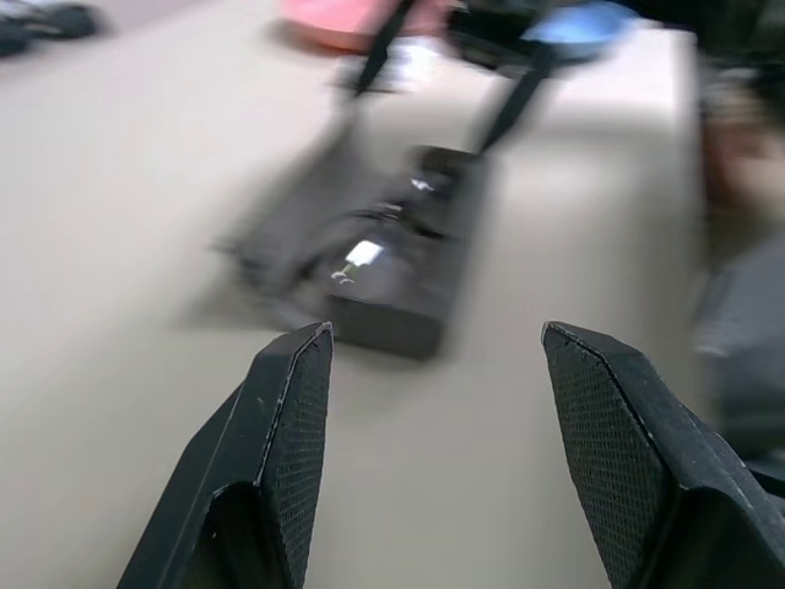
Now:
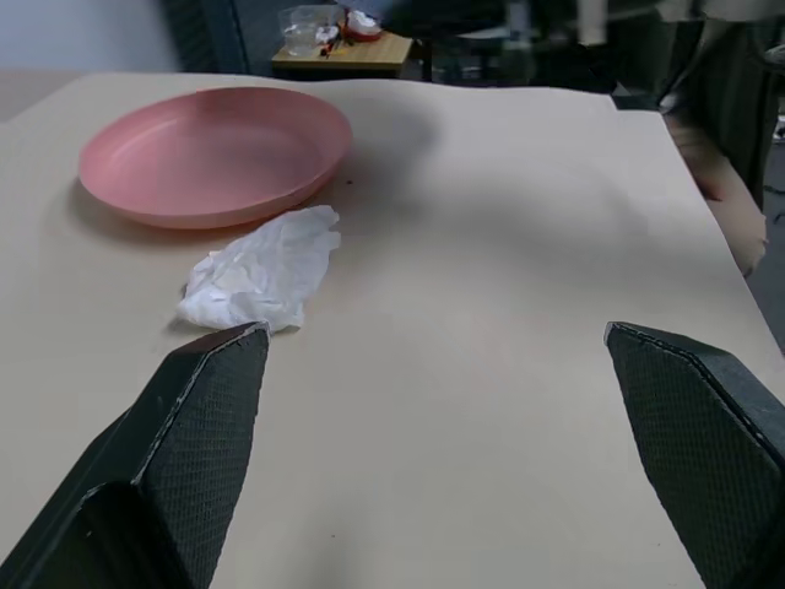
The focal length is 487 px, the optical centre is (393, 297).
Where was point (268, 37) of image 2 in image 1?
out of view
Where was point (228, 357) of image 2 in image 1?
on the gripper
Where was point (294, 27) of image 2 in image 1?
out of view
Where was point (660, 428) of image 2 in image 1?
on the gripper
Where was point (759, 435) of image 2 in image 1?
on the gripper
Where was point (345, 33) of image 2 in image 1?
out of view
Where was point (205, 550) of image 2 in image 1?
on the gripper
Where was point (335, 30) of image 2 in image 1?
out of view
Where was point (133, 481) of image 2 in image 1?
on the gripper
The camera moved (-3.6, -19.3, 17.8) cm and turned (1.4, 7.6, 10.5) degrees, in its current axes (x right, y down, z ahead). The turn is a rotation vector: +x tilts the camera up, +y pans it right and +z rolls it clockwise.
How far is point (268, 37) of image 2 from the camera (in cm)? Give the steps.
In image 1: out of view, so can't triangulate
Depth ≈ 104.3 cm
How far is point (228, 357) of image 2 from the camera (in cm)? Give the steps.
In image 1: it moves with the camera, so can't triangulate
Depth ≈ 8.2 cm
